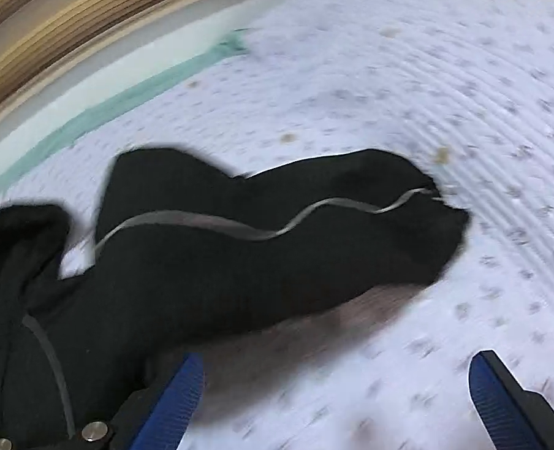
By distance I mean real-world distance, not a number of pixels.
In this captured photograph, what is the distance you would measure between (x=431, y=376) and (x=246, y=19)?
0.922 m

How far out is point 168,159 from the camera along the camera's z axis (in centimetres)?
29.6

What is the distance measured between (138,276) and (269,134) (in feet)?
1.230

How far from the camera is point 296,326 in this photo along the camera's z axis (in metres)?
0.285

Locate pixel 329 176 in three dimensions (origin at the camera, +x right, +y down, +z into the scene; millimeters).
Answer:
(40, -38, 290)

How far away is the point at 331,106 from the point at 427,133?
17.2 cm

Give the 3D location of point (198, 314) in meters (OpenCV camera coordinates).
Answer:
(-0.044, 0.048, 0.200)

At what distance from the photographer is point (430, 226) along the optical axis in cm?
27.6

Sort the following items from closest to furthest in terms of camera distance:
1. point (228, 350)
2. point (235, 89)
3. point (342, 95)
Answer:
point (228, 350)
point (342, 95)
point (235, 89)

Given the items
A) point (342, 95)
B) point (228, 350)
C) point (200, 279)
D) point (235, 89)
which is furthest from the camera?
point (235, 89)

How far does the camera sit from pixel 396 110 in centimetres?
39.3

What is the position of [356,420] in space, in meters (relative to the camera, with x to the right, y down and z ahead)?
(0.048, 0.126, 0.216)

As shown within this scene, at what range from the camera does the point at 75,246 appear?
0.546 metres

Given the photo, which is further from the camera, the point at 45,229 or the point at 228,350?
the point at 45,229

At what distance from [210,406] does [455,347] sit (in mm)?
185

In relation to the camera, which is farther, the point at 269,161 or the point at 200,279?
the point at 269,161

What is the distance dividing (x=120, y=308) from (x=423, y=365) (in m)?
0.196

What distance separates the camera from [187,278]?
211 millimetres

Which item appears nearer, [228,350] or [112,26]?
[228,350]

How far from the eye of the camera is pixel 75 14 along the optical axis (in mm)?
719

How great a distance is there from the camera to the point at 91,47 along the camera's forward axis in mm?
779

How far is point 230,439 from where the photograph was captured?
0.775 ft

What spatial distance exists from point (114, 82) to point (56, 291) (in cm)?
64.0
